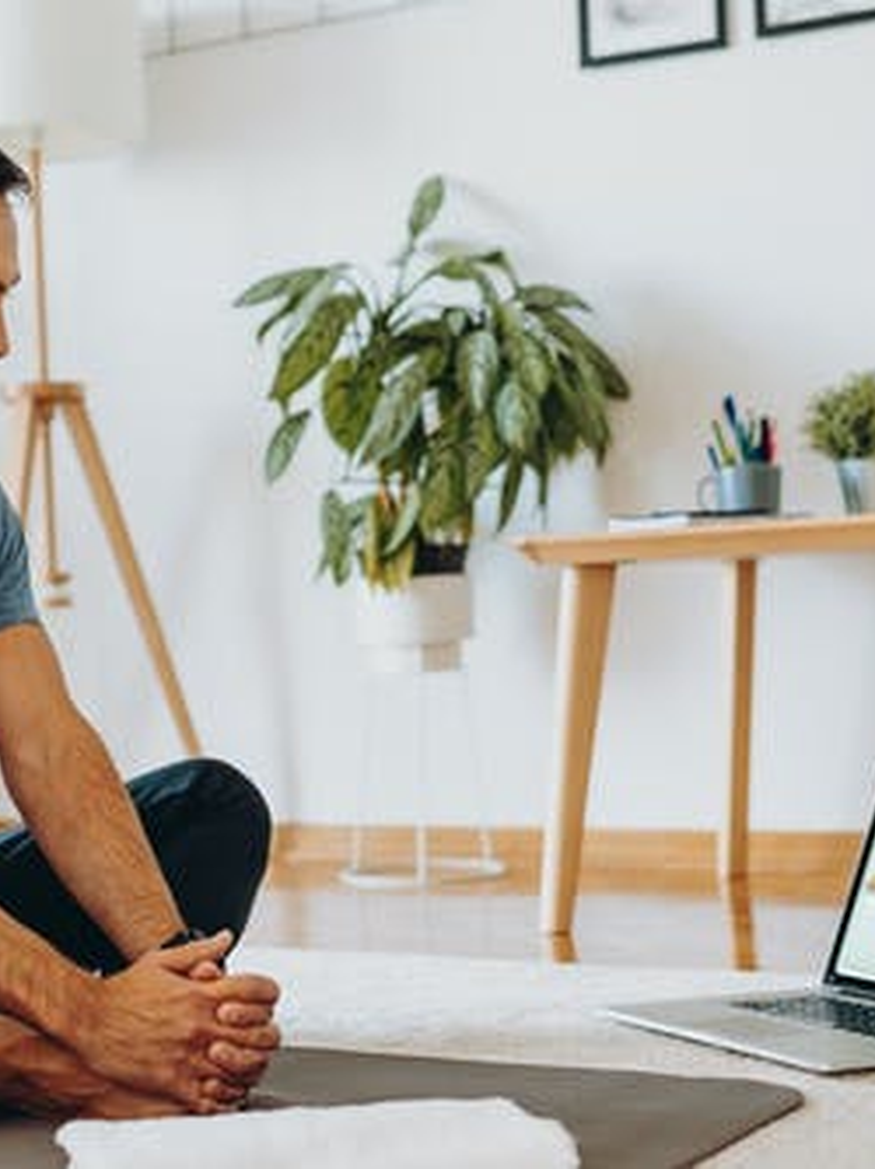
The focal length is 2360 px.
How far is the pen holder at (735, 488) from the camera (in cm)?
324.0
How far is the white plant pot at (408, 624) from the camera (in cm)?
384.0
